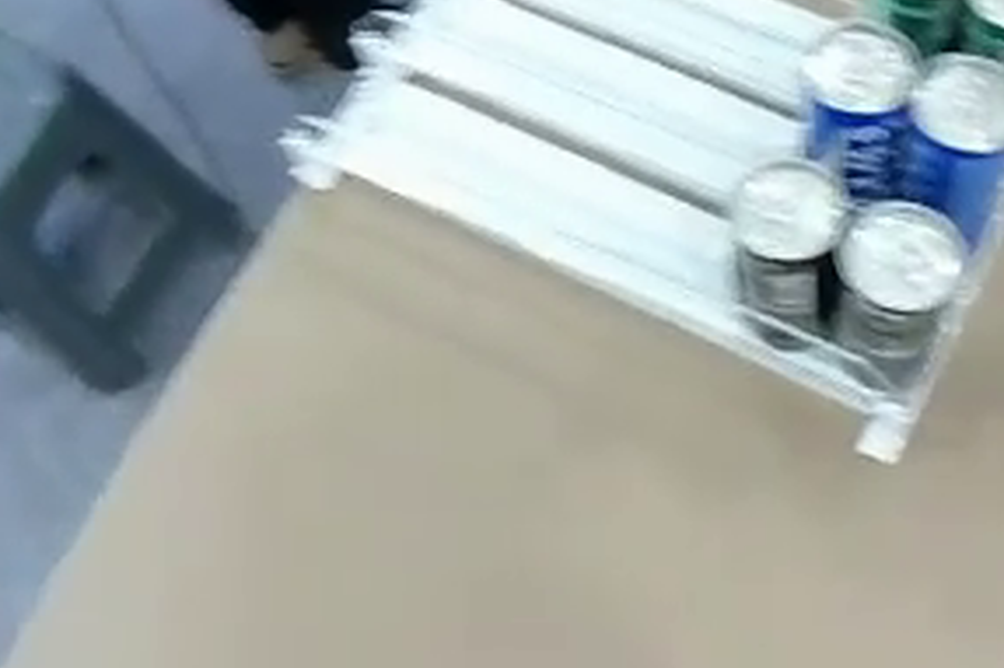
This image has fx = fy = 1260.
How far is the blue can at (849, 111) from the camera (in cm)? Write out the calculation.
Actual span ≈ 4.5 cm
Edges: (809, 111), (907, 111)
Span in pixels = 907 − 809 = 98 px
Depth = focal length × actual span / span in pixels = 1260 × 4.5 / 98 = 57.9 cm
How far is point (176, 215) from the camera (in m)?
1.67
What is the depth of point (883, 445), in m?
0.63
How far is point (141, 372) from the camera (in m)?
1.70
